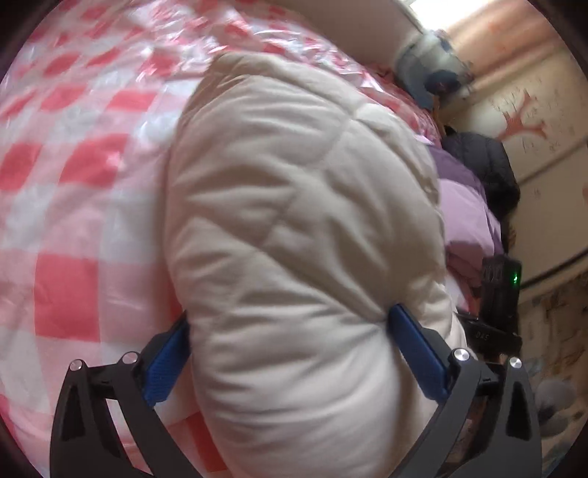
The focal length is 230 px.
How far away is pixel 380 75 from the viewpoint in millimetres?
803

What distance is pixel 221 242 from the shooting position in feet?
0.263

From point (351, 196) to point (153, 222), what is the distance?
4.81 inches

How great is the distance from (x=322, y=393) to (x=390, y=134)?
4.73 inches

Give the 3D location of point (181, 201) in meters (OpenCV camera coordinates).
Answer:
(-0.051, -0.020, 0.092)

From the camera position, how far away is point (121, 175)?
0.114 m

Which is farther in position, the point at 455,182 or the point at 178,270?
the point at 455,182

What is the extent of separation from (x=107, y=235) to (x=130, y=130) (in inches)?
3.52

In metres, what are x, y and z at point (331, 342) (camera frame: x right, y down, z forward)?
(0.014, 0.036, 0.079)

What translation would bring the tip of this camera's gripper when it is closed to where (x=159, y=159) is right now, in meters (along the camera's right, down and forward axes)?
(-0.099, -0.099, 0.006)

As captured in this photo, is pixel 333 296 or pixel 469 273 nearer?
pixel 333 296

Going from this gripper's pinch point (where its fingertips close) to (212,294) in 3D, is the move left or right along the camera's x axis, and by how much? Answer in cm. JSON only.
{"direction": "left", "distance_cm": 2.9}

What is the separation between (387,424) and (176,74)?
0.384 m

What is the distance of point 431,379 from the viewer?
0.063 m

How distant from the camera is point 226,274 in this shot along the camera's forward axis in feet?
0.252

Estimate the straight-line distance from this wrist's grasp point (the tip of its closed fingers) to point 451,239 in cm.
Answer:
39.8

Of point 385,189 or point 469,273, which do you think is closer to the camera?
point 385,189

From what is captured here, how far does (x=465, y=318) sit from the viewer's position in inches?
6.66

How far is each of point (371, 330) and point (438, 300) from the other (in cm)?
5.6

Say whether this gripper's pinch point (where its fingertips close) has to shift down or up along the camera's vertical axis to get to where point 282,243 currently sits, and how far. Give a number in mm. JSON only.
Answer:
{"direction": "up", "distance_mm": 36}

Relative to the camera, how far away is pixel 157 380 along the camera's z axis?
0.199 ft

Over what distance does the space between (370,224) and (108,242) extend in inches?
5.80

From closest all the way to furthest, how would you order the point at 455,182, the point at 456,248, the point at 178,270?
the point at 178,270 < the point at 456,248 < the point at 455,182

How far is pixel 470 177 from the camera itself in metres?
0.463

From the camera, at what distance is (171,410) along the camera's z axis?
0.090 m

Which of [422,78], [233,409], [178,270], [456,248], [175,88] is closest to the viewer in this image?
[233,409]

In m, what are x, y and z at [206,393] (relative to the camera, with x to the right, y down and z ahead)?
(-0.036, 0.060, 0.073)
